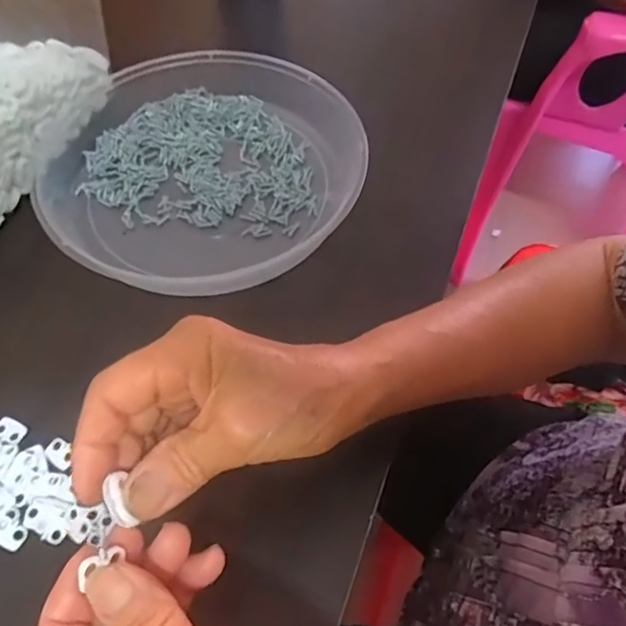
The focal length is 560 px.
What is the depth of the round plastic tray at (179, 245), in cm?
41.9
